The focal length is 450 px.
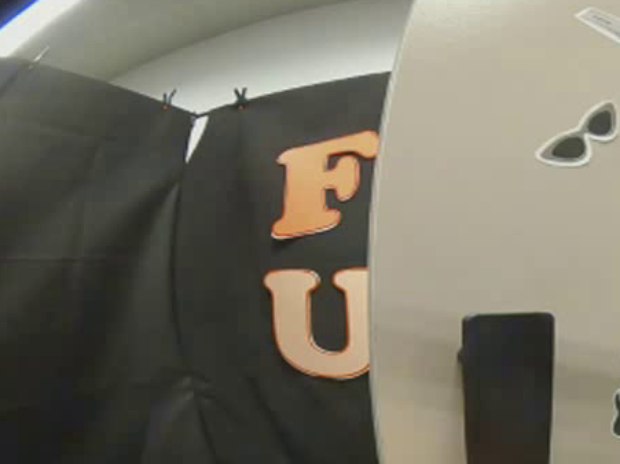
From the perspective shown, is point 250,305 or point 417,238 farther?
point 250,305

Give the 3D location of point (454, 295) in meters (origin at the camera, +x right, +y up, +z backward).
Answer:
(0.050, -0.025, -0.145)

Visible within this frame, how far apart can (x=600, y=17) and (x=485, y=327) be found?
200 millimetres

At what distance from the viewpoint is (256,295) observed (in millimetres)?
923

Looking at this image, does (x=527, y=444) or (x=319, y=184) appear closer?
(x=527, y=444)

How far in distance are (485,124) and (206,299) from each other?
2.938 ft

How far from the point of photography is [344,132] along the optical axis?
37.26 inches

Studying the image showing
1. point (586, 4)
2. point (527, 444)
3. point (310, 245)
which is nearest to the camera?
point (527, 444)

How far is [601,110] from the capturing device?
16.0cm

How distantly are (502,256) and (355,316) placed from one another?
69.3cm

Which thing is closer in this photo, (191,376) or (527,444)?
(527,444)

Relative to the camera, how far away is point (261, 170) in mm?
1001

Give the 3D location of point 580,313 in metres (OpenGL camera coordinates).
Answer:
(0.103, -0.035, -0.142)

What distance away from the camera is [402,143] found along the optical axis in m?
0.157

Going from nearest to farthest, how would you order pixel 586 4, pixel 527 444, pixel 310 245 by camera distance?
pixel 527 444
pixel 586 4
pixel 310 245

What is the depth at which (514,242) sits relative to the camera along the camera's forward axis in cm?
14.9

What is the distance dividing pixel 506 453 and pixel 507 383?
28 mm

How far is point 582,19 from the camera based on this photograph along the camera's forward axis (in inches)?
6.82

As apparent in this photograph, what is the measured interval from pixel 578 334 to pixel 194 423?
980 millimetres

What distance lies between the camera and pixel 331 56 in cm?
106.6

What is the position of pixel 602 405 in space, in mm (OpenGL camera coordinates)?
(115, -80, -134)

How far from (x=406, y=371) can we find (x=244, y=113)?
40.68 inches

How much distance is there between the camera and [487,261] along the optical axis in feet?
0.484
